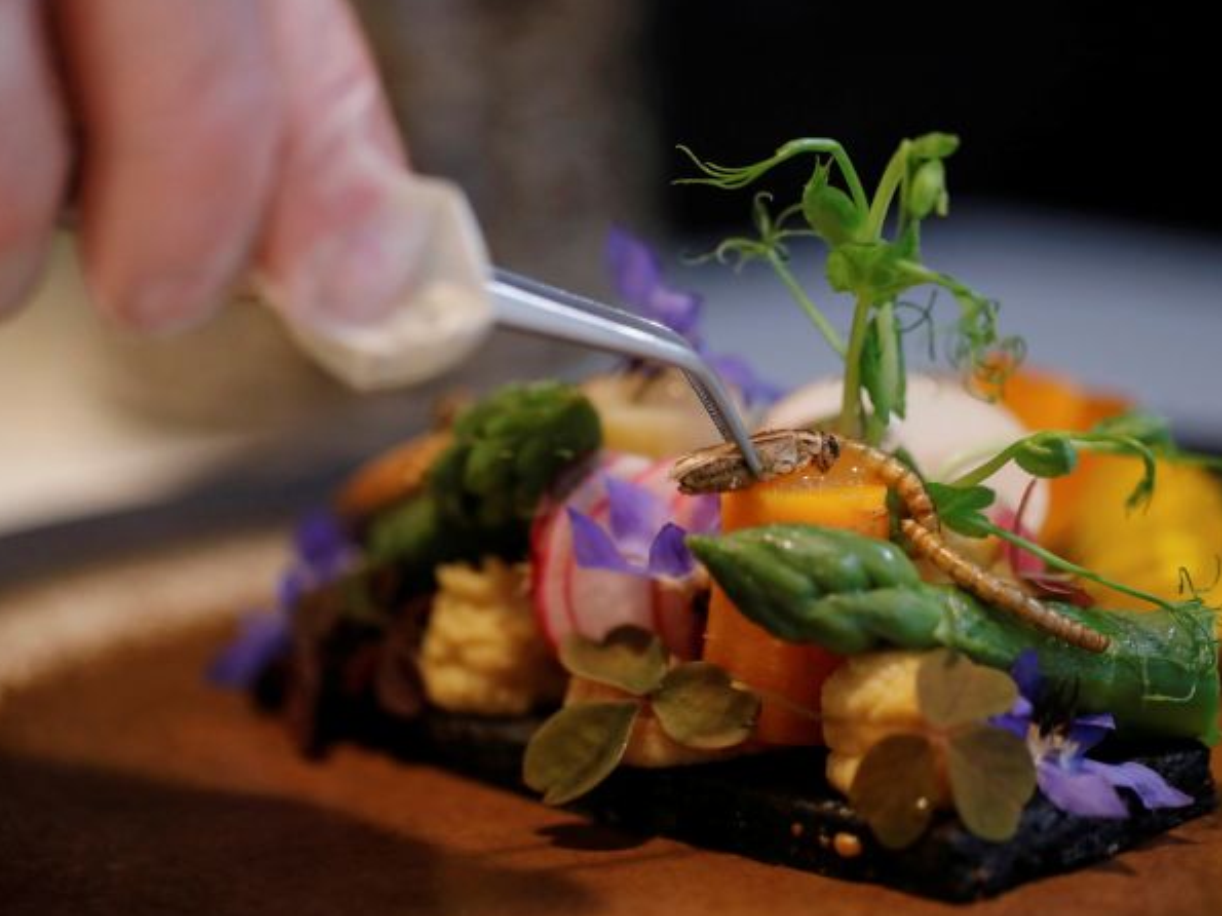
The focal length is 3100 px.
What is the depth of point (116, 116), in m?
0.24
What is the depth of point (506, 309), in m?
0.25
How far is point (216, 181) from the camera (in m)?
0.24
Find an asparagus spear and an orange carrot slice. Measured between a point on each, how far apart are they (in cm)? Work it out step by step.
Asparagus spear: pixel (943, 615), depth ~ 26.5 cm
Orange carrot slice: pixel (748, 639), depth ~ 27.5 cm
Gap across the image ~ 1.7 cm
Depth gap = 27.5 - 26.5 = 1.0 cm
Total distance = sqrt(gap across the image**2 + depth gap**2) = sqrt(1.7**2 + 1.0**2) = 2.0 cm
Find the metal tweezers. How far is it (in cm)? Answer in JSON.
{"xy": [619, 341], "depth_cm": 26.0}
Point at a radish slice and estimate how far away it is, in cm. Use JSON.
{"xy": [602, 586], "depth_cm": 29.0}
